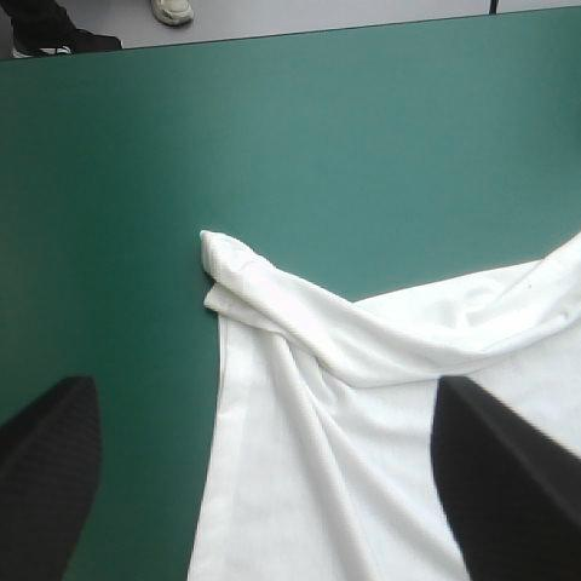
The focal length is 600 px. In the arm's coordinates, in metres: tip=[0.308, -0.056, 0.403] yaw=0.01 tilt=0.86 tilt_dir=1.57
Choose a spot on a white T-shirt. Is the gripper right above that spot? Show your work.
White T-shirt: at (322, 493)
Going straight down, the gripper lands at: (268, 536)
Error right in the image ≈ 0.037 m
Error up in the image ≈ 0.024 m
Image right, in the arm's axes = (cos(yaw), sin(yaw)) = (cos(0.01), sin(0.01)) = (1.000, 0.010)
Image up, in the arm's axes = (-sin(yaw), cos(yaw)) = (-0.010, 1.000)
Move = error right × image right + error up × image up = 0.037 × (1.000, 0.010) + 0.024 × (-0.010, 1.000) = (0.037, 0.024) m
New position = tip + move = (0.308, -0.056) + (0.037, 0.024) = (0.345, -0.032) m
Distance to move = √(0.037² + 0.024²) = 0.044 m
Lined up (within 0.02 m)? 0.044 ≥ 0.02, so no
